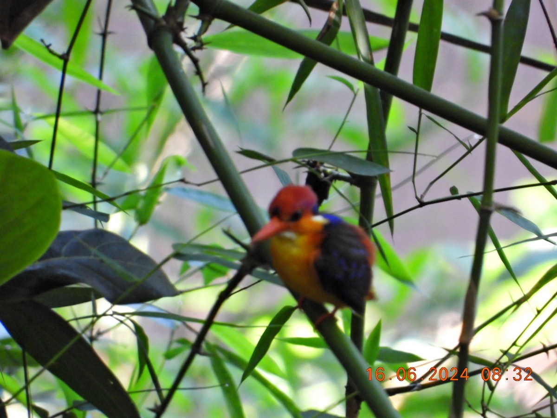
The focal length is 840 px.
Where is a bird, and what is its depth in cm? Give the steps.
Position in the image: (318, 251)
Endpoints: (272, 200), (365, 307)
Span in the image = sqrt((365 - 272)^2 + (307 - 200)^2) = 142 px
Actual span: about 7.9 cm
Distance = focal length * actual span / span in the image = 840 * 7.9 / 142 = 46.7 cm
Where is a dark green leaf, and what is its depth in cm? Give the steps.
Position in the image: (340, 160)
Endpoints: (294, 150), (390, 170)
Span in the image = sqrt((390 - 294)^2 + (170 - 150)^2) = 98 px
Actual span: about 5.7 cm
Distance = focal length * actual span / span in the image = 840 * 5.7 / 98 = 48.9 cm
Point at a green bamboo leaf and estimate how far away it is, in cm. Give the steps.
Position in the image: (273, 49)
Endpoints: (205, 44), (387, 44)
Span in the image = 387 - 205 = 182 px
Actual span: about 13.8 cm
Distance = focal length * actual span / span in the image = 840 * 13.8 / 182 = 63.7 cm
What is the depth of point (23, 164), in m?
0.392
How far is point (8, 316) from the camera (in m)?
0.486
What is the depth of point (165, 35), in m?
0.489
